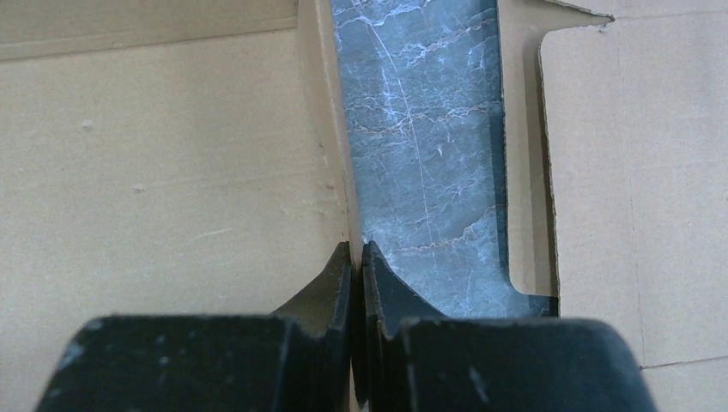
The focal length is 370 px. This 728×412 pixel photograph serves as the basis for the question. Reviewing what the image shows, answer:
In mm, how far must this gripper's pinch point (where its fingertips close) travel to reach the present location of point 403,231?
39

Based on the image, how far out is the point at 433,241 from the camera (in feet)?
0.60

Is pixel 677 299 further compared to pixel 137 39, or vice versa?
pixel 677 299

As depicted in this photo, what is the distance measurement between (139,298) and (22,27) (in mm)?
132

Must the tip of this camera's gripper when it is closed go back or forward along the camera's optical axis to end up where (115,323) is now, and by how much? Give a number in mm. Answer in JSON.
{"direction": "back", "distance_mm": 116}

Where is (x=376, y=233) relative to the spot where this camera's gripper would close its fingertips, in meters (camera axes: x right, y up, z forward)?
(0.009, 0.004, 0.031)

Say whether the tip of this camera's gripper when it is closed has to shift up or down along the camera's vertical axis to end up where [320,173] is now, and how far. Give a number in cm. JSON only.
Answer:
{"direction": "up", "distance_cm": 3.3}

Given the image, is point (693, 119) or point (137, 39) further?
point (693, 119)

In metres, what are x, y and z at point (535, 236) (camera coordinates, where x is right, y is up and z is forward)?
(0.084, -0.014, 0.180)

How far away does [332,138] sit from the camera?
0.576 feet

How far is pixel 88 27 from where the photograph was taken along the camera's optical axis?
0.548 feet

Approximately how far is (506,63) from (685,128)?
10.5 cm

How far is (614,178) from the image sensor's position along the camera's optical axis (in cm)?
18.3

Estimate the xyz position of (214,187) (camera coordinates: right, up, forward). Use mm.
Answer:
(-69, 9, 173)

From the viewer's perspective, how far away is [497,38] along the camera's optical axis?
18.5 cm

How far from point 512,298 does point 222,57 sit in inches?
7.22

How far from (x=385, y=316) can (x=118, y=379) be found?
0.05 meters

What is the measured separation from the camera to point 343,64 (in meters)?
0.18

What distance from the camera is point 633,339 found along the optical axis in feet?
0.62

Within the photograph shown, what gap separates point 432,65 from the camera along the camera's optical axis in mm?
182

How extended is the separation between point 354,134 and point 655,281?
17.3 cm

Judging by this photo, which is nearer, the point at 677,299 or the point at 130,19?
the point at 130,19

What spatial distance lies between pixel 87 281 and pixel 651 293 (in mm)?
277

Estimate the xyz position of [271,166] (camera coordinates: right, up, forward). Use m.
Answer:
(-0.043, 0.019, 0.175)

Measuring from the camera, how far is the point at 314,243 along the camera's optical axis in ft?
0.58
